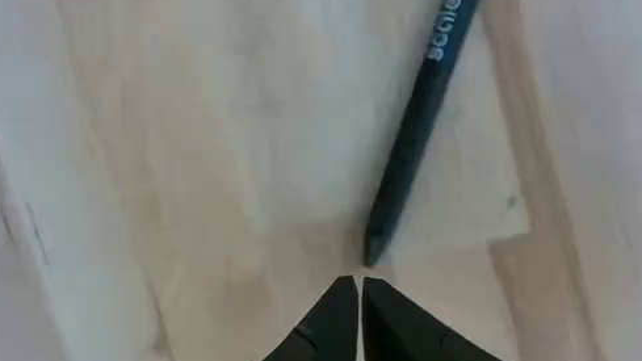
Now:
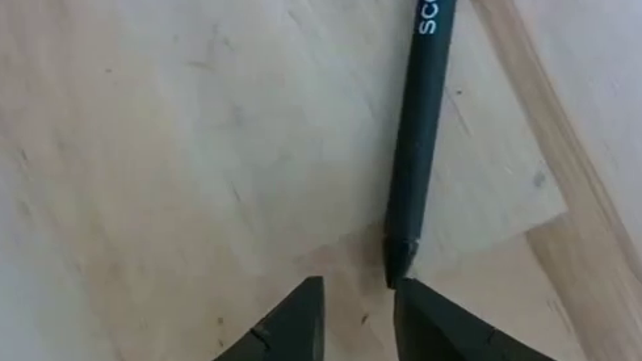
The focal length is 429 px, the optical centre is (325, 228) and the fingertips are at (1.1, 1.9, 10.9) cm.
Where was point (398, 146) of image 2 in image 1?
[394, 149]
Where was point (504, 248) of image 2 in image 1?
[468, 251]
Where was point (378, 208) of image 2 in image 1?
[369, 194]
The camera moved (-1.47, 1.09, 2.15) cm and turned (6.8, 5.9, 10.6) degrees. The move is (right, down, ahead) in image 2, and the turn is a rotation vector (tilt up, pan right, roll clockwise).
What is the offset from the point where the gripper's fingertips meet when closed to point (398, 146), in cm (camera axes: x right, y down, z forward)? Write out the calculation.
In image 1: (394, 149)
Lens distortion: small
Corrected for the turn = (394, 149) rotated by (-6.8, -5.9, -10.6) degrees = (338, 194)
Disparity in x = 338 − 398 = -60 px
Pixels from centre = 338 − 325 = 13 px
Depth = (focal length × move right − pixels from centre × move ahead) / disparity = (429 × (-1.47) − 13 × 2.15) / (-60) = (-630.63 − 27.95) / (-60) = -658.58 / (-60) = 11.0 cm
Right of the camera = (x − centre x) × depth / focal length = (398 − 325) × 11.0 / 429 = 1.9 cm
Down from the camera = (y − centre y) × depth / focal length = (146 − 228) × 11.0 / 429 = -2.1 cm
From the fingertips = (right, down, depth) − fingertips = (1.9, -2.1, 11.0) − (1.1, 1.9, 10.9) = (0.8, -4.0, 0.1) cm
Between the fingers? no
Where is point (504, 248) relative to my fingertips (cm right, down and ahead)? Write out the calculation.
In image 1: (468, 251)
Lens distortion: small
Corrected for the turn = (468, 251) rotated by (-6.8, -5.9, -10.6) degrees = (428, 279)
Disparity in x = 428 − 504 = -76 px
Pixels from centre = 428 − 325 = 103 px
Depth = (focal length × move right − pixels from centre × move ahead) / disparity = (429 × (-1.47) − 103 × 2.15) / (-76) = (-630.63 − 221.45) / (-76) = -852.08 / (-76) = 11.2 cm
Right of the camera = (x − centre x) × depth / focal length = (504 − 325) × 11.2 / 429 = 4.7 cm
Down from the camera = (y − centre y) × depth / focal length = (248 − 228) × 11.2 / 429 = 0.5 cm
From the fingertips = (right, down, depth) − fingertips = (4.7, 0.5, 11.2) − (1.1, 1.9, 10.9) = (3.6, -1.4, 0.3) cm
Between the fingers? maybe
